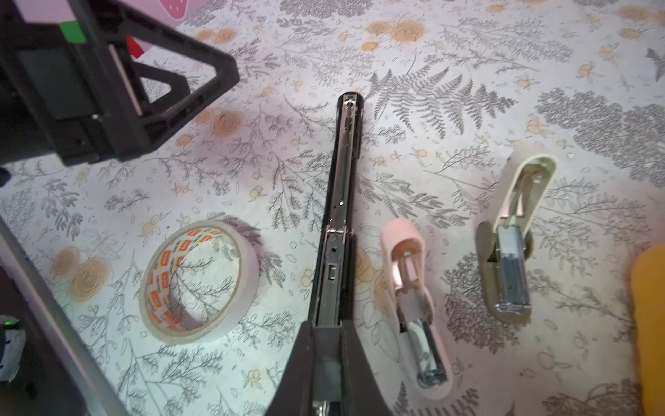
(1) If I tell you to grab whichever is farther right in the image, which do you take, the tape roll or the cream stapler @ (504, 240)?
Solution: the cream stapler
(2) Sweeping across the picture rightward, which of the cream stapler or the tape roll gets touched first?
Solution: the tape roll
